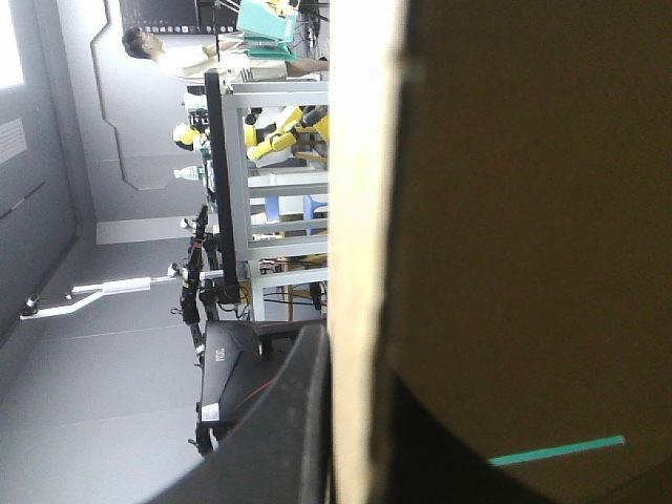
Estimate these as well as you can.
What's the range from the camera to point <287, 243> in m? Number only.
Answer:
2.18
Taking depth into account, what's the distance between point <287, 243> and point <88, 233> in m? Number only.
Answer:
3.79
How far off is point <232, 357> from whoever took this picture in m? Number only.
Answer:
1.61
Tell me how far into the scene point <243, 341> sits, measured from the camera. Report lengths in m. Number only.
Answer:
1.69
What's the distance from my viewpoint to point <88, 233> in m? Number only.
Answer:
5.24
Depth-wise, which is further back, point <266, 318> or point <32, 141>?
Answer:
point <32, 141>
